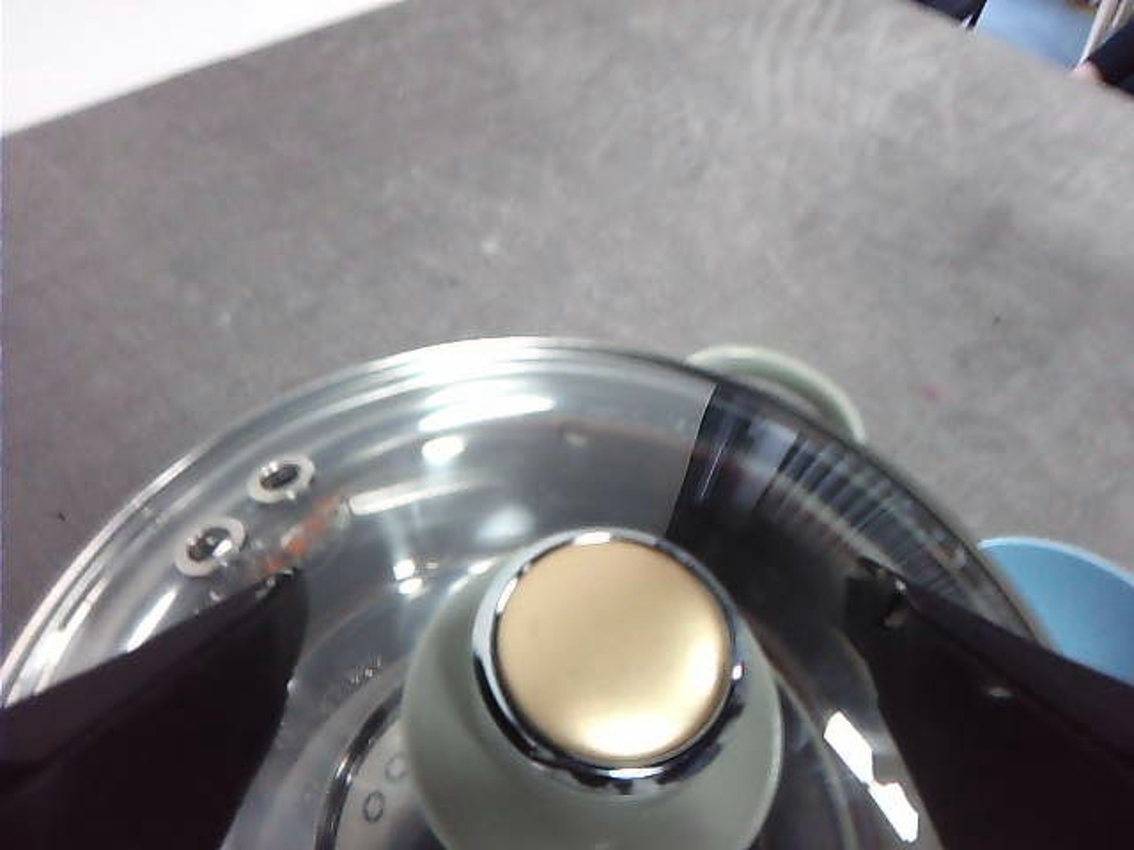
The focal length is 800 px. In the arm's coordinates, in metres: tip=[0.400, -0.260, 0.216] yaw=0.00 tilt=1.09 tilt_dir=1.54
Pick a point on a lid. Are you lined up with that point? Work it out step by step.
Lid: at (399, 479)
Where the gripper would land, going straight down: (578, 605)
Error right in the image ≈ -0.047 m
Error up in the image ≈ 0.071 m
Image right, in the arm's axes = (cos(yaw), sin(yaw)) = (cos(0.00), sin(0.00)) = (1.000, 0.000)
Image up, in the arm's axes = (-sin(yaw), cos(yaw)) = (0.000, 1.000)
Move = error right * image right + error up * image up = -0.047 * (1.000, 0.000) + 0.071 * (0.000, 1.000) = (-0.047, 0.071) m
New position = tip + move = (0.400, -0.260) + (-0.047, 0.071) = (0.353, -0.189) m
Length of the move = sqrt((-0.047)^2 + 0.071^2) = 0.085 m
Lined up (within 0.02 m)? 0.085 >= 0.02, so no
